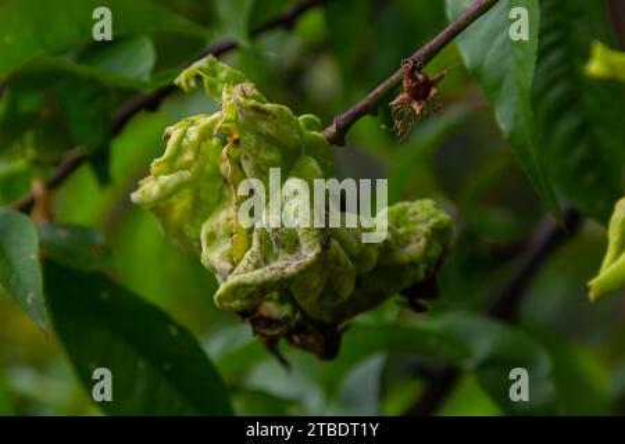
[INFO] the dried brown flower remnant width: 1.0 centimetres
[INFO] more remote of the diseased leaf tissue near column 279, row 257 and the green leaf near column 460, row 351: the green leaf
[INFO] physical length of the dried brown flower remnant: 1.7 centimetres
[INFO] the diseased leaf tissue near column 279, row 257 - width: 4.6 centimetres
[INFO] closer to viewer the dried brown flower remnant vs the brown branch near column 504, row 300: the dried brown flower remnant
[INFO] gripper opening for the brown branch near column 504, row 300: 0.9 centimetres
